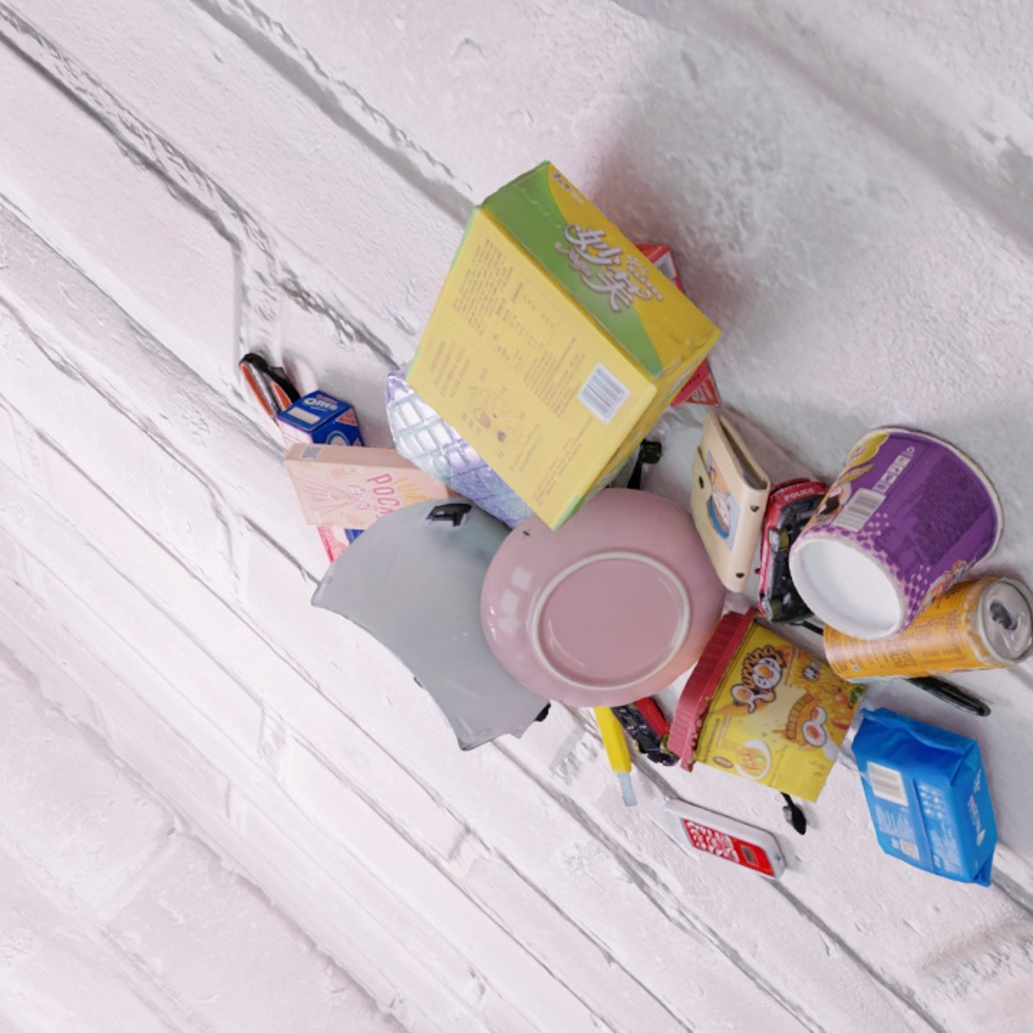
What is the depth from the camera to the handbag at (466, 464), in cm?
106.0
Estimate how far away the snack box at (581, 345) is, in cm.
86.4
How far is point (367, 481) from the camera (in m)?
1.21
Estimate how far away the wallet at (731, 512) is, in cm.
92.7
